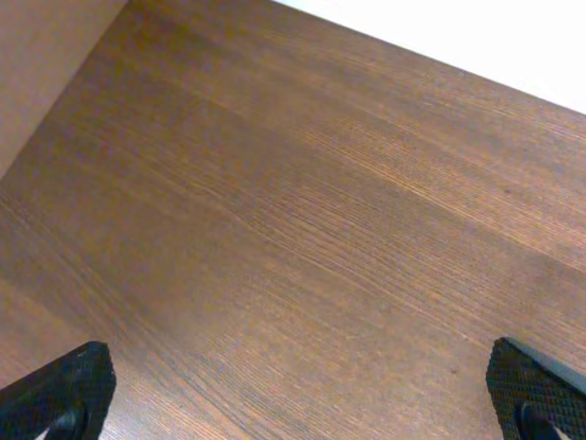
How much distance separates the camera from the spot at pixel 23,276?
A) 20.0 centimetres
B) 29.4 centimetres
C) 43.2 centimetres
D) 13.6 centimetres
C) 43.2 centimetres
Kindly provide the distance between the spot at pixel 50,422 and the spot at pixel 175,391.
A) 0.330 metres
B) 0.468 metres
A) 0.330 metres
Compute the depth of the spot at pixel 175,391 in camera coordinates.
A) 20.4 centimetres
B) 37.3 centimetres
B) 37.3 centimetres
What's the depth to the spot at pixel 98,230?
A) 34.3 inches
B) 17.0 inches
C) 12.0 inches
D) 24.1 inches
B) 17.0 inches
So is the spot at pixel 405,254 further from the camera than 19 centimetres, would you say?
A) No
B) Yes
B) Yes
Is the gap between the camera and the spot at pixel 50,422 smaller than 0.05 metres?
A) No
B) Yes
A) No
